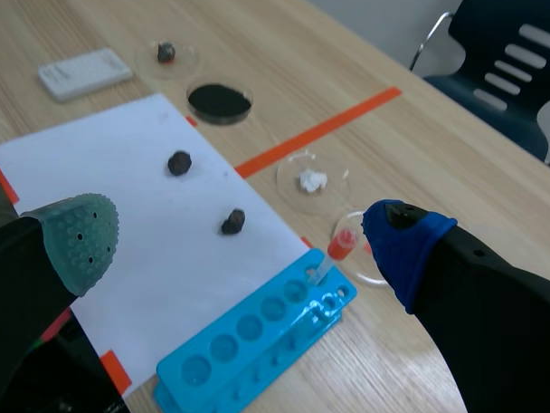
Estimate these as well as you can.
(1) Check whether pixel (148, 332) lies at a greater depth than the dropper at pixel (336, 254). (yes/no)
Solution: yes
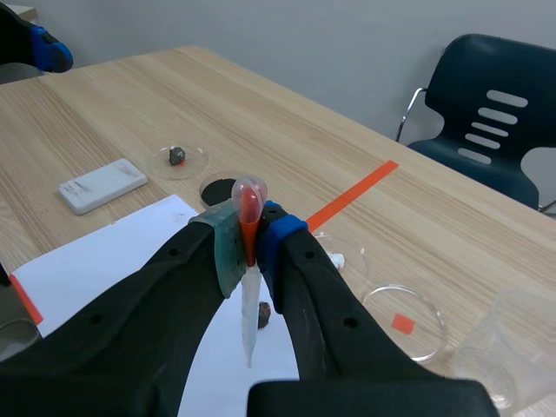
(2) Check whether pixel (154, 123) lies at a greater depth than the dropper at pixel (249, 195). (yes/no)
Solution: yes
